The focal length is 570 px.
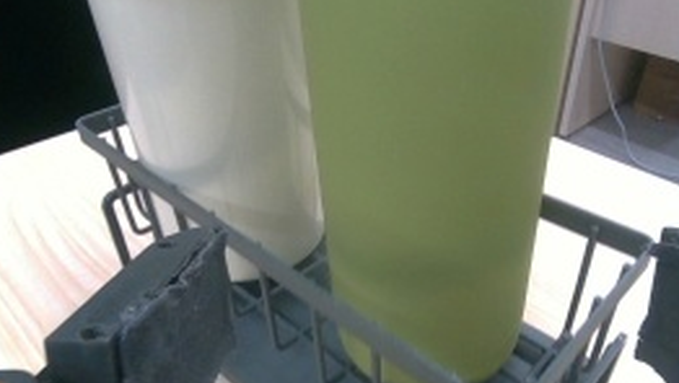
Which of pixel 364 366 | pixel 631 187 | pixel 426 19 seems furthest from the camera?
pixel 631 187

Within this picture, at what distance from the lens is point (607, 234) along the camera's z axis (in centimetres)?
18.7

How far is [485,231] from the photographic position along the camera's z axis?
15.1 centimetres

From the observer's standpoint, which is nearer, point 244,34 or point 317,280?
point 244,34

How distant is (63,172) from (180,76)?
0.272m

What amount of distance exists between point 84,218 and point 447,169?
30.9cm

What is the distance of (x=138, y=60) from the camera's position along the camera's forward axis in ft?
0.653

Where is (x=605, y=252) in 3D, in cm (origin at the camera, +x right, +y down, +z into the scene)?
(16.4, 3.7, 33.3)

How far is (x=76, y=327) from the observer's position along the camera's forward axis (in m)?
0.068

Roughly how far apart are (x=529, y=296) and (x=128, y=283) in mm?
264

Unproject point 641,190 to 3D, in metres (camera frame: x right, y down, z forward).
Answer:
(0.214, -0.001, 0.382)

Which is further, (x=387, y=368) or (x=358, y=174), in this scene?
(x=387, y=368)

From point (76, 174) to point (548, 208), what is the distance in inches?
13.63

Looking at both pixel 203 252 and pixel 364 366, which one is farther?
pixel 364 366

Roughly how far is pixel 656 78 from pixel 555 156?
5.858ft

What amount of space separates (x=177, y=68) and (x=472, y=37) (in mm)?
111

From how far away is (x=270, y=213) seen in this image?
234 mm

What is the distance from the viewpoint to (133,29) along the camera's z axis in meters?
0.192

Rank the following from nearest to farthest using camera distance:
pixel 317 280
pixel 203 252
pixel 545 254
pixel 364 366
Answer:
pixel 203 252 < pixel 364 366 < pixel 317 280 < pixel 545 254

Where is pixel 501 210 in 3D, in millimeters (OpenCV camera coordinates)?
(44, 5, 149)

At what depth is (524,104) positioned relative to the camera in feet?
0.442

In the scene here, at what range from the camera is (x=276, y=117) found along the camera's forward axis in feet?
0.693

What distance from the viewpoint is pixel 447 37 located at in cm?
12.2
